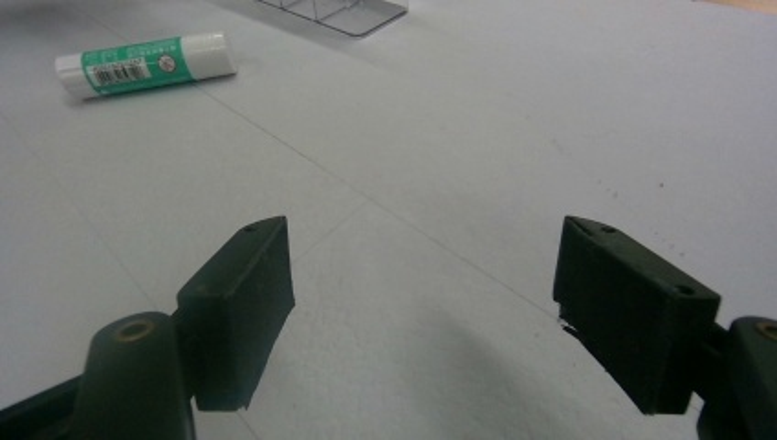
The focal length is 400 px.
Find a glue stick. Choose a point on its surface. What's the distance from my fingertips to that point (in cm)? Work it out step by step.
Where the fingertips would meet: at (419, 243), depth ≈ 11.2 cm
Glue stick: at (121, 68), depth ≈ 23.3 cm
Forward = object depth - fingertip depth = 23.3 - 11.2 = 12.1 cm
Right of the fingertips ≈ -16.6 cm
Down from the fingertips ≈ -9.6 cm
Distance = sqrt(forward^2 + right^2 + down^2) = sqrt(12.1^2 + (-16.6)^2 + (-9.6)^2) = 22.7 cm
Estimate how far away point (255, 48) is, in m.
0.28
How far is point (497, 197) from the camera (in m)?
0.18
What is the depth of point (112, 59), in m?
0.23
